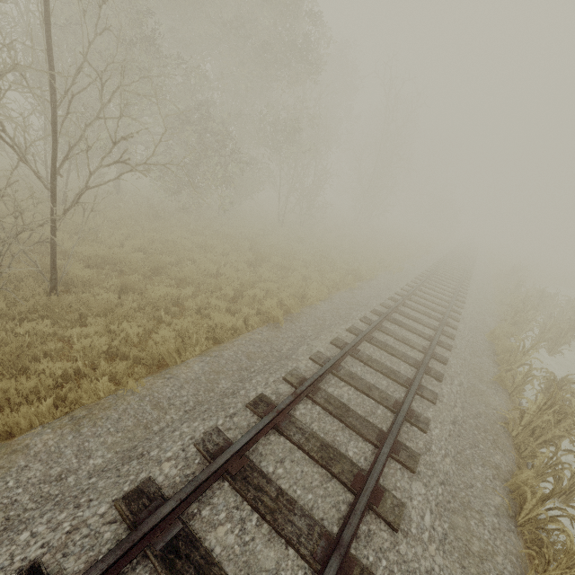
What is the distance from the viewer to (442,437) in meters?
5.05

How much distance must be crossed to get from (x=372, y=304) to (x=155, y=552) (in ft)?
28.7

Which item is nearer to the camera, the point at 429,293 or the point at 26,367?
the point at 26,367

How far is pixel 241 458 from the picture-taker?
369cm

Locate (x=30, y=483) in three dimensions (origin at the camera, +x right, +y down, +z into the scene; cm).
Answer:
(-274, 210, 307)

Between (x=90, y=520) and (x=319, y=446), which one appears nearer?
(x=90, y=520)

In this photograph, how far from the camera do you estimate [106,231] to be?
10.9 meters

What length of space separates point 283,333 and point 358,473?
3630mm

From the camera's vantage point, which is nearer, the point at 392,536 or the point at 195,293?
the point at 392,536

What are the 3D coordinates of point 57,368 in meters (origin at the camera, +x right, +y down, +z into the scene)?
(-3.67, 1.30, 4.58)

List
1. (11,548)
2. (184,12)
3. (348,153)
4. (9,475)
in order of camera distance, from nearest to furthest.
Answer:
(11,548) → (9,475) → (184,12) → (348,153)

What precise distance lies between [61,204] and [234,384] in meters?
12.1

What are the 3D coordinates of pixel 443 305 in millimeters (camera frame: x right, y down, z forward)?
(6443, 724, 11883)

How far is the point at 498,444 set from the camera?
5.54m

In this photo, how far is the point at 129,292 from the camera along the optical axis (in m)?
7.50

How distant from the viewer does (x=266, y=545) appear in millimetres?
2979

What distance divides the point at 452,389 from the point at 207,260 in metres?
8.27

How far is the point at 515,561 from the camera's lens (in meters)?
3.66

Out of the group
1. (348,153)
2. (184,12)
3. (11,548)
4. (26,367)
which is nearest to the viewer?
(11,548)

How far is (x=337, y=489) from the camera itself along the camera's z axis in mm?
3725

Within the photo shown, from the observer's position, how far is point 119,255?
8.86 meters
